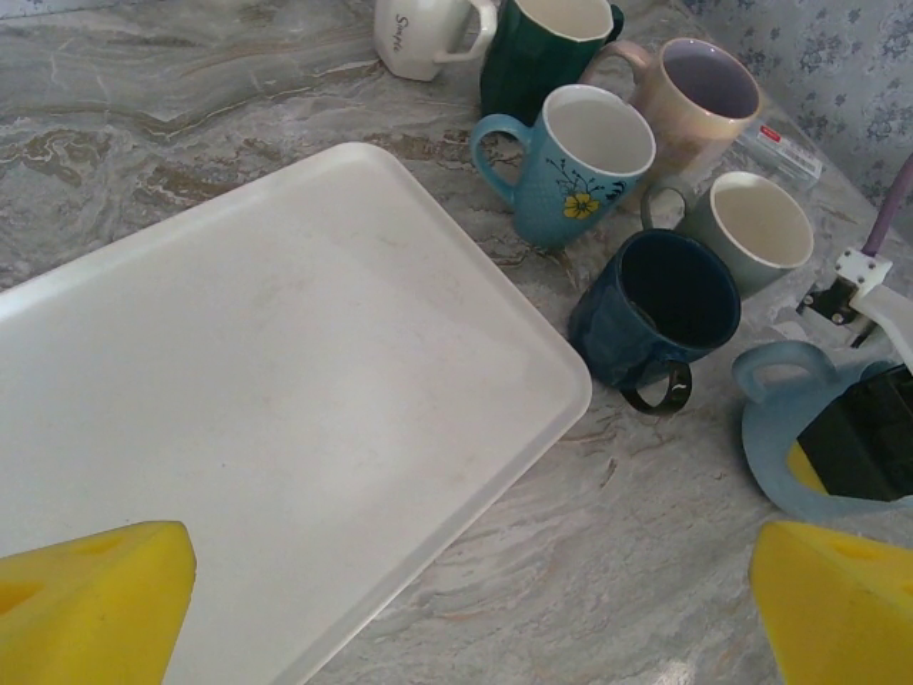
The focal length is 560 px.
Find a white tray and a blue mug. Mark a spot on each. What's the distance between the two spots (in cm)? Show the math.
White tray: pixel (296, 370), depth ~ 35.0 cm
Blue mug: pixel (661, 307), depth ~ 41.5 cm
Gap across the image ~ 25.5 cm
Depth gap = 41.5 - 35.0 = 6.5 cm
Straight-line distance = sqrt(gap across the image**2 + depth gap**2) = sqrt(25.5**2 + 6.5**2) = 26.3 cm
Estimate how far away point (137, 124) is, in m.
0.399
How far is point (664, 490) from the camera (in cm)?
38.6
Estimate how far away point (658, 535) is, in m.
0.370
